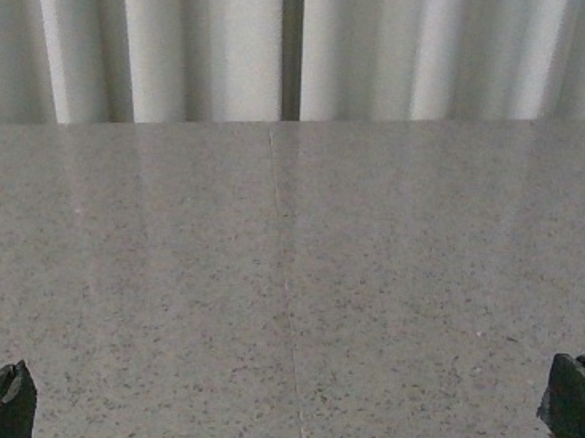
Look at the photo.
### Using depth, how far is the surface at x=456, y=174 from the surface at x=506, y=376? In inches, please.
10.1

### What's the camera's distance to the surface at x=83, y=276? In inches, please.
15.9

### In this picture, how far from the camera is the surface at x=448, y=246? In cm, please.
45.9

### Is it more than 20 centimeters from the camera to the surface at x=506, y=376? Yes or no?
Yes

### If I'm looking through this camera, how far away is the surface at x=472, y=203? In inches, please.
20.5

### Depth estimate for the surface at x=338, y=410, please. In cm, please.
31.5

